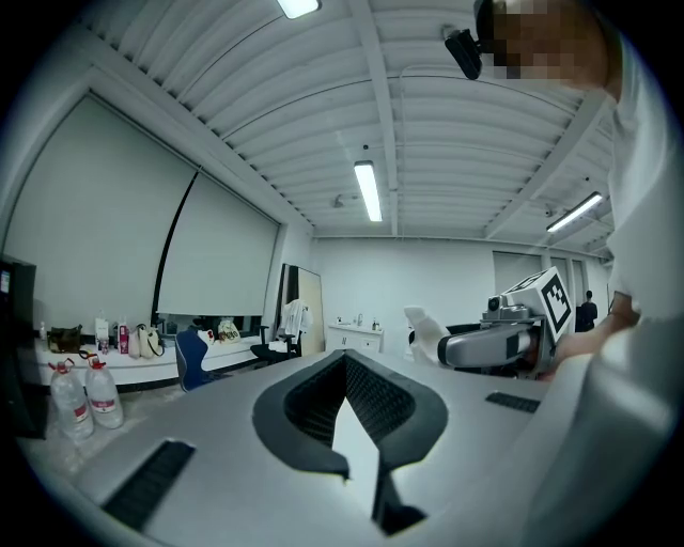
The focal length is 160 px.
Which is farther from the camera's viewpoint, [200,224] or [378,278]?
[378,278]

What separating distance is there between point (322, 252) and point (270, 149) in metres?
2.577

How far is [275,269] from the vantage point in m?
2.948

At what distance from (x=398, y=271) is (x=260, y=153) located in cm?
321.1

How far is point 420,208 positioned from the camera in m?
2.619

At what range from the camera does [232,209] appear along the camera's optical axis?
6.933 ft

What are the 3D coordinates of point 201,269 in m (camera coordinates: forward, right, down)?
(1.730, -1.864, -0.033)

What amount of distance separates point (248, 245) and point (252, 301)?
3.221ft

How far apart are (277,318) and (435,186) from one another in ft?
11.210

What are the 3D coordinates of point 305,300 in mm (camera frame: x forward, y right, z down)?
(3104, -746, 562)

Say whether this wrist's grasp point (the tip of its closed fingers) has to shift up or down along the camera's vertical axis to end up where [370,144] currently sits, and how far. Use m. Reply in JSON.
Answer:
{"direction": "up", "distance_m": 1.499}

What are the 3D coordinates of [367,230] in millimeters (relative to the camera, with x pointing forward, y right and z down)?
(3557, 542, -952)

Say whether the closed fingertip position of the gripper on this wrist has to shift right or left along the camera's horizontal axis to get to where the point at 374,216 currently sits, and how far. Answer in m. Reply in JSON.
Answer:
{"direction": "right", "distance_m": 0.481}

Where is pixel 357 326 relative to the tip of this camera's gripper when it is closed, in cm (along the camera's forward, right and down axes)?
(321.6, 29.8, 110.0)

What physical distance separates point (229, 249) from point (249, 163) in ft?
4.299

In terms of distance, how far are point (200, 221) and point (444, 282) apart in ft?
14.021

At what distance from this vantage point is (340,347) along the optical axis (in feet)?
9.617

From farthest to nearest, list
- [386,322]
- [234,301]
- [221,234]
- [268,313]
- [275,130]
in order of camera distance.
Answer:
1. [386,322]
2. [268,313]
3. [234,301]
4. [221,234]
5. [275,130]

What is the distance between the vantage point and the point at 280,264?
9.692 ft

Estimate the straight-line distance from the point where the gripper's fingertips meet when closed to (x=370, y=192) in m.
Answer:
2.035

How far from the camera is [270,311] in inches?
109.91

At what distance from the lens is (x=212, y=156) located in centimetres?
142.1

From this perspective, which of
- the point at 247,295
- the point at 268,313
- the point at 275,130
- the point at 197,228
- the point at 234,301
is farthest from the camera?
the point at 268,313

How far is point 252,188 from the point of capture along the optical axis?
6.954ft

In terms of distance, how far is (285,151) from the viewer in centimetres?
171.1

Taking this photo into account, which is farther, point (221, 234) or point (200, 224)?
point (221, 234)
